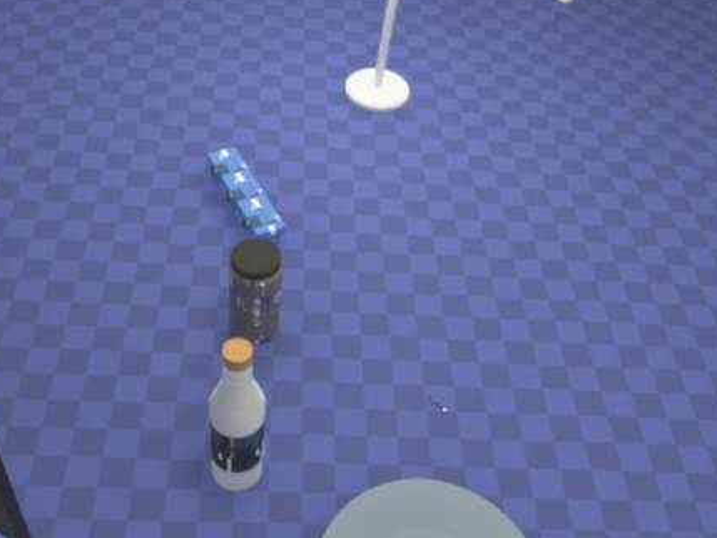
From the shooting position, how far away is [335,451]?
1077 mm

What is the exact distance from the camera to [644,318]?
50.37 inches

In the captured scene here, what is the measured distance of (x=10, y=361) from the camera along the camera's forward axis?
1114 millimetres

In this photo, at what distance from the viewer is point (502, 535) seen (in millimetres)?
1008

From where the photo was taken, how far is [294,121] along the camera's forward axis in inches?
59.32

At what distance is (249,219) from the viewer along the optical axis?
128.4cm

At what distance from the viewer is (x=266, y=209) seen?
4.272 feet

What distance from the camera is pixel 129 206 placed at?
1326 millimetres

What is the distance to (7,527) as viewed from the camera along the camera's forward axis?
0.81m
